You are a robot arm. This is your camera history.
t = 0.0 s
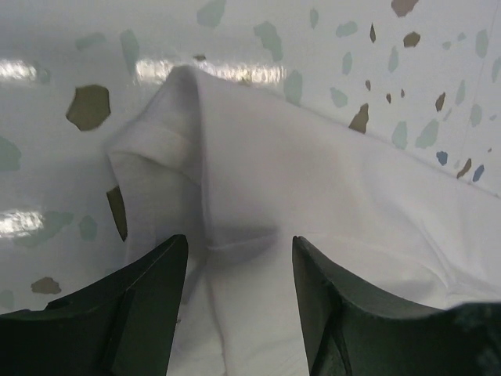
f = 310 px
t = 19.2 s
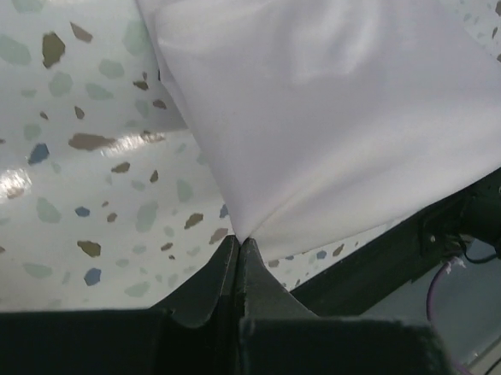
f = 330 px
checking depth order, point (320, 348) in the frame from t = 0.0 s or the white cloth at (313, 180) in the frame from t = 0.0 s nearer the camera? Point (320, 348) in the frame from t = 0.0 s.
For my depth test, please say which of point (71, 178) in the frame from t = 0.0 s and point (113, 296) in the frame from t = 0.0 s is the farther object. Point (71, 178) in the frame from t = 0.0 s.
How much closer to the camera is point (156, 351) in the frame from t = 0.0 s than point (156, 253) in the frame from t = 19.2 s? 0.182 meters.
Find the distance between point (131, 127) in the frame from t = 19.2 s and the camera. 0.237 meters.
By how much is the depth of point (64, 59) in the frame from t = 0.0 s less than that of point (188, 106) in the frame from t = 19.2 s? 0.109 meters.
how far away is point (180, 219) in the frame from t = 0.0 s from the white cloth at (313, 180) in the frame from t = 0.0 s 0.075 meters.
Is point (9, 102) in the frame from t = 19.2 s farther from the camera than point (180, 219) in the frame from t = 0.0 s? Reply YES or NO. YES.
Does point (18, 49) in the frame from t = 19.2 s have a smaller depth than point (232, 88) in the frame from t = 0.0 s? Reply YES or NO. NO.
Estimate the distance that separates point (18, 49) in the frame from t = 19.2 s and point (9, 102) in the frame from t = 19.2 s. 0.031 meters.
